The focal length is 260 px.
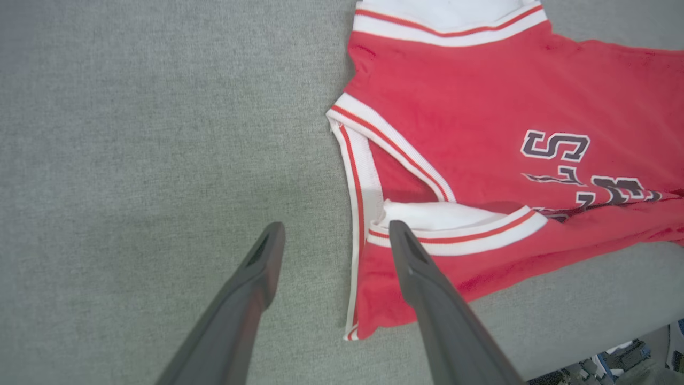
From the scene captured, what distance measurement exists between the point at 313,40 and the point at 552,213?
0.225m

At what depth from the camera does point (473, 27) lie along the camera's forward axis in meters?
0.206

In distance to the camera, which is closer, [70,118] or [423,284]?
[423,284]

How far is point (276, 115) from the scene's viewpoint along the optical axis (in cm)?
17.5

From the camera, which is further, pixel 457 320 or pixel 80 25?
pixel 80 25

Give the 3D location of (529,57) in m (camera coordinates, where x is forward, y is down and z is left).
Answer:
(0.216, -0.126, -0.161)

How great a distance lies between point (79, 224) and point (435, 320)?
204 mm

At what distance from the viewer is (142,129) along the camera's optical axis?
0.161m

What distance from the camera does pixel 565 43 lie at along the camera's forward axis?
8.86 inches

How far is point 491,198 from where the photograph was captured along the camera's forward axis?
0.190 meters

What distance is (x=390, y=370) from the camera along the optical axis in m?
0.191

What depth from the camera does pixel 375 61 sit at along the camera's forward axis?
184 mm

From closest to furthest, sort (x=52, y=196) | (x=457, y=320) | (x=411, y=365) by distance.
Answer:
(x=457, y=320) < (x=52, y=196) < (x=411, y=365)

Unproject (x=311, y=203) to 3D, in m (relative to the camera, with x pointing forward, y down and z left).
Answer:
(0.176, -0.001, 0.021)

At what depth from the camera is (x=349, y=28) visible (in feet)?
0.626

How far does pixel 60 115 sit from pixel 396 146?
0.715 feet

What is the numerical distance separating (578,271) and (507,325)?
88 mm

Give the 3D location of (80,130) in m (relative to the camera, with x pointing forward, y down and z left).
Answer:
(0.155, -0.047, 0.164)

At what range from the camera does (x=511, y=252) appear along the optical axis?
0.164 meters

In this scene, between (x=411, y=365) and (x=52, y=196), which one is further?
(x=411, y=365)

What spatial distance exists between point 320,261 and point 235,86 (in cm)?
13.1

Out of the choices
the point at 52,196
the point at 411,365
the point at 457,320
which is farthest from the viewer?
the point at 411,365

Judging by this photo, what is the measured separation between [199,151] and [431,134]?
0.524 ft
